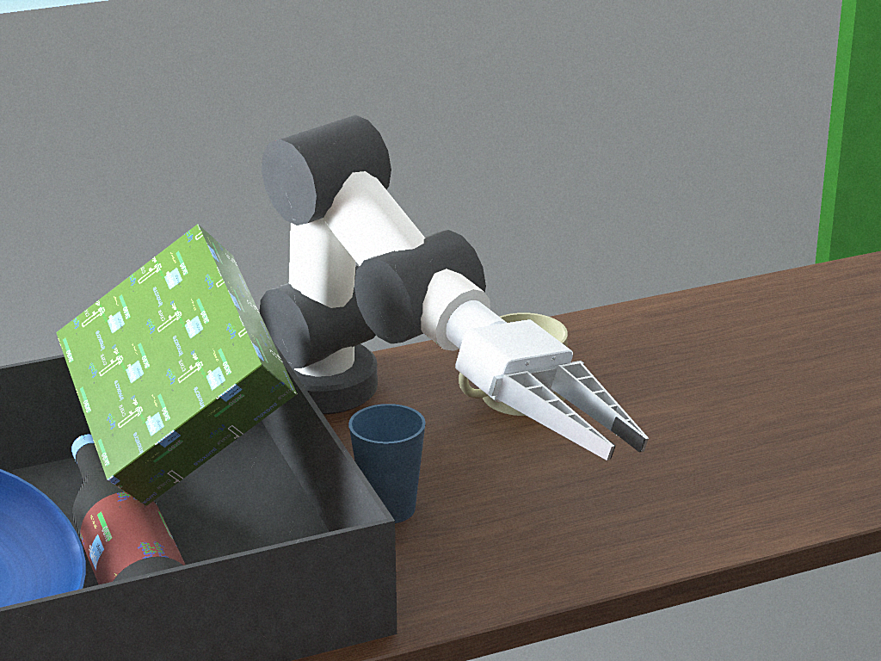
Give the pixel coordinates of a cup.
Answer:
(390, 454)

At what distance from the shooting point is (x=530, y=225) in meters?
4.560

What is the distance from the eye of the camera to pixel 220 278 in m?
1.646

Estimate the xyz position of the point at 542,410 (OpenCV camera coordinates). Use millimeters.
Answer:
(93, 72, 1633)

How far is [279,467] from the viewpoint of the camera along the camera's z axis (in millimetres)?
1820

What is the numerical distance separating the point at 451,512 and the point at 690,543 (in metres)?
0.233

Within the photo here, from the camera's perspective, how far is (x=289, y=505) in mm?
1759

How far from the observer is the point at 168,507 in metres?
1.757

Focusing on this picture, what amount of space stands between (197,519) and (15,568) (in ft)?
0.739

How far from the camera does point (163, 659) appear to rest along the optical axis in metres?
1.499

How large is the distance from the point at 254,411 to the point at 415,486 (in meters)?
0.205

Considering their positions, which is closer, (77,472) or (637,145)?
(77,472)

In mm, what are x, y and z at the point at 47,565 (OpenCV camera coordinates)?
(-342, 204, 1564)

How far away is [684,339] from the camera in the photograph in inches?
81.17

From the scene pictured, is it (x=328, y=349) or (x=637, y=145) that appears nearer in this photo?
(x=328, y=349)

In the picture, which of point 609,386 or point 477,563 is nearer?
point 477,563

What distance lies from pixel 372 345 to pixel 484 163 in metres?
1.070

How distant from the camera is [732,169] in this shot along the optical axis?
4877 mm
